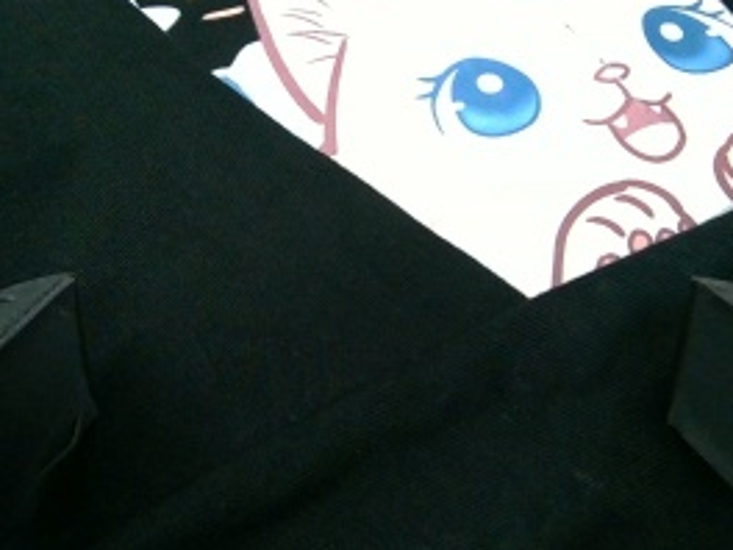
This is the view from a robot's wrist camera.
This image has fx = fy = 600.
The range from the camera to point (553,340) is 3.6 inches.
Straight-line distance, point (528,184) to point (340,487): 2.7 inches.
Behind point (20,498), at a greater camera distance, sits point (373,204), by 1.8 inches.
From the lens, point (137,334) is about 3.5 inches away.
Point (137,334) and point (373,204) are 1.9 inches apart.
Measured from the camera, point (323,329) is 3.6 inches away.
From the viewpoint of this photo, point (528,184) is 4.6 inches away.
